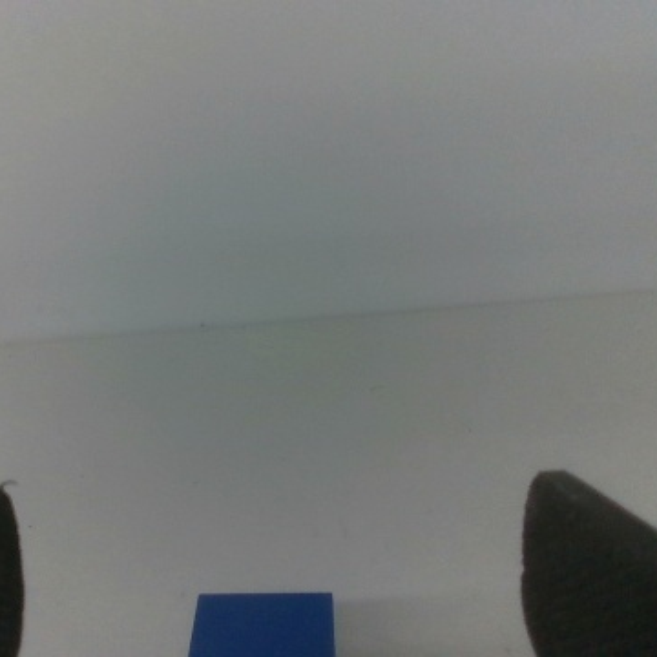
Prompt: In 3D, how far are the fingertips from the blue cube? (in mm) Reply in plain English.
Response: The gap is 188 mm.

